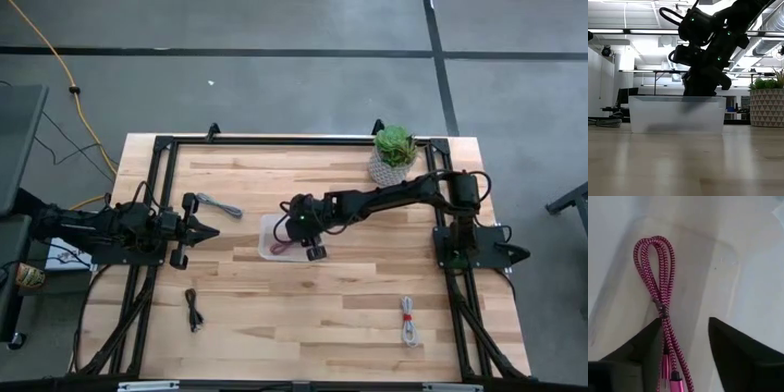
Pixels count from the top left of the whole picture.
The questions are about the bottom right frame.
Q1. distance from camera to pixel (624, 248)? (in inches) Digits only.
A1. 5.8

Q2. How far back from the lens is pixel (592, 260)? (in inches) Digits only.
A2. 5.5

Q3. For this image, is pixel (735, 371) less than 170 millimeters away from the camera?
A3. Yes.

